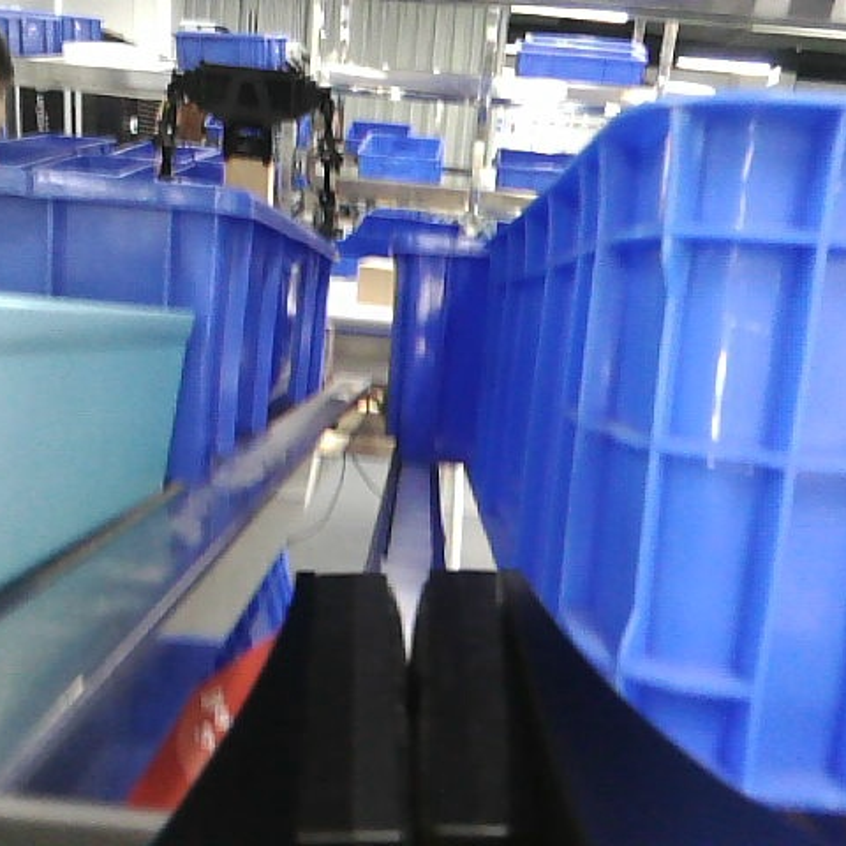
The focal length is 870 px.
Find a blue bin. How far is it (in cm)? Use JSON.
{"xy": [443, 272], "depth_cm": 61.9}
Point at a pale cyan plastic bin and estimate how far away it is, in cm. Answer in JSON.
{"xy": [4, 422], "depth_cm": 29.4}
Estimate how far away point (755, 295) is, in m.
0.190
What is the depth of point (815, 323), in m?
0.185
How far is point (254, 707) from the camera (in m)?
0.086
